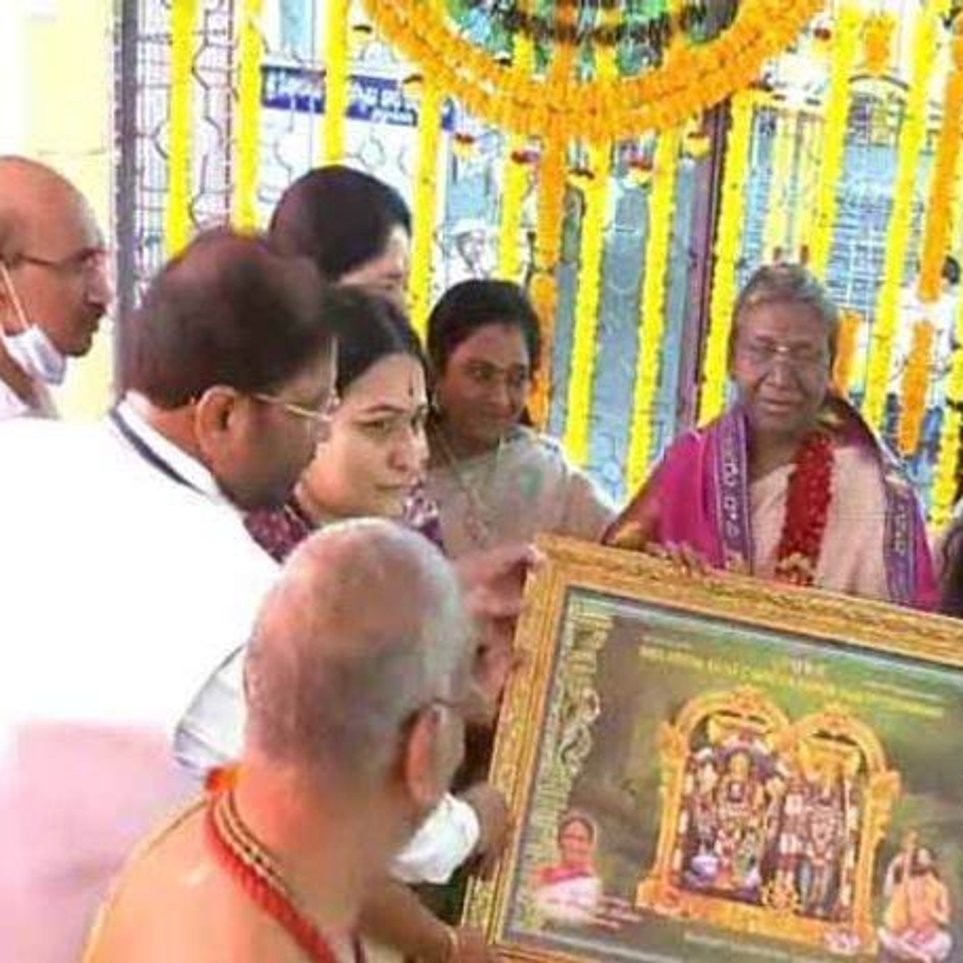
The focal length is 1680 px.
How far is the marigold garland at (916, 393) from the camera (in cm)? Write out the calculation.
Edges: (925, 317), (904, 452)
Real size ≈ 36.7 cm
Size in the image = √((925 - 904)² + (452 - 317)²) = 137 px
Depth = focal length · real size / size in the image = 1680 · 36.7 / 137 = 450.0 cm
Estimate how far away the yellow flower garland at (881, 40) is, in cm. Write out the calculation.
Edges: (881, 12), (872, 75)
Real size ≈ 16.2 cm
Size in the image = √((881 - 872)² + (75 - 12)²) = 64 px
Depth = focal length · real size / size in the image = 1680 · 16.2 / 64 = 425.2 cm
